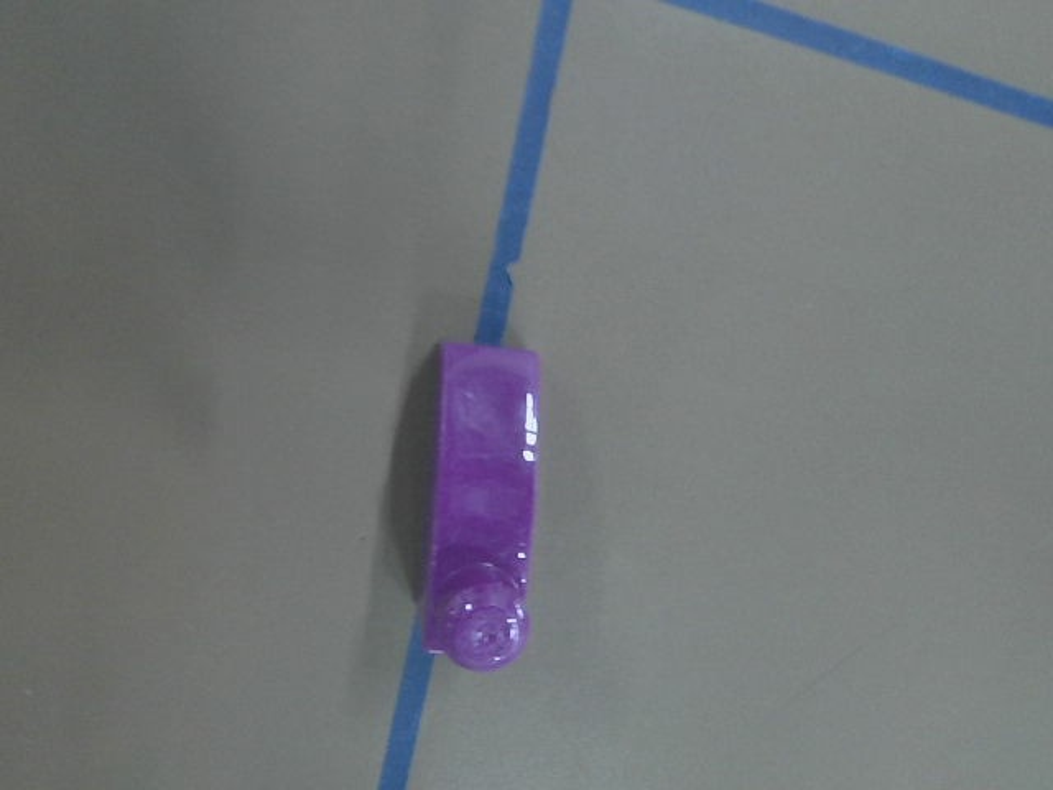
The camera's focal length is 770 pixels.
depth at the purple block at (477, 624):
21.8 centimetres.
the purple block at (477, 624) grasp width:
3.1 centimetres.
the purple block at (477, 624) estimated length:
9.5 centimetres.
